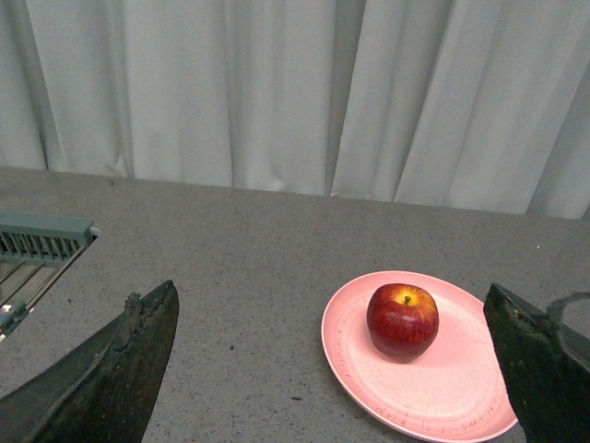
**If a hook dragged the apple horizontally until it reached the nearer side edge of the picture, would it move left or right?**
Right.

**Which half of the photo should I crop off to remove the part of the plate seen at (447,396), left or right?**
Right.

